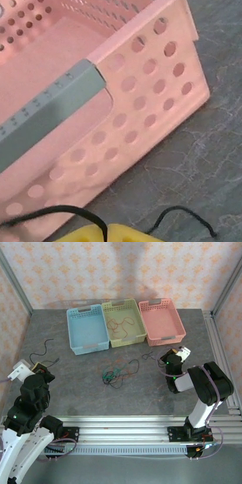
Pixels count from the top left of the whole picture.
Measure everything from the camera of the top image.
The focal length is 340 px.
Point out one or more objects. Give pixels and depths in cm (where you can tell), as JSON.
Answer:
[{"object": "pink basket", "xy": [42, 102], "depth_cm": 14.6}, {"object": "thin black cable", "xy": [52, 210]}]

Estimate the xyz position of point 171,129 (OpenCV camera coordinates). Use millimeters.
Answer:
(31, 5, 211)

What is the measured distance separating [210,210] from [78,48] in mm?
228

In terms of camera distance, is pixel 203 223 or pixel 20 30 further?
pixel 20 30

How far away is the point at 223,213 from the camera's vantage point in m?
0.167

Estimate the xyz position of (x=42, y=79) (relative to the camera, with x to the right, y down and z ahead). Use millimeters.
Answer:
(-79, -41, 336)

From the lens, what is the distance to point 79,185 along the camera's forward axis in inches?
7.56

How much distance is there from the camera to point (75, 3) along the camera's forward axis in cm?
35.2

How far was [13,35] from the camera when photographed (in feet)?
1.310

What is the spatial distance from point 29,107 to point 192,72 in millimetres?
97

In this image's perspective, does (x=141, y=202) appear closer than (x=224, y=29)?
Yes

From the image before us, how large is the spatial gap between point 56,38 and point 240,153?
26.7 cm

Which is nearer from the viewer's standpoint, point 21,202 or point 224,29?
point 21,202

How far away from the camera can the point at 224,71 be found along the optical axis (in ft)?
0.758

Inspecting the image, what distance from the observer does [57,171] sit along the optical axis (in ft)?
0.585

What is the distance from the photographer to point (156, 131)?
204 mm

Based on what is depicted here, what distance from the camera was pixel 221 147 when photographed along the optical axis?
0.631 feet

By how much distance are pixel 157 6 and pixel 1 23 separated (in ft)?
0.944
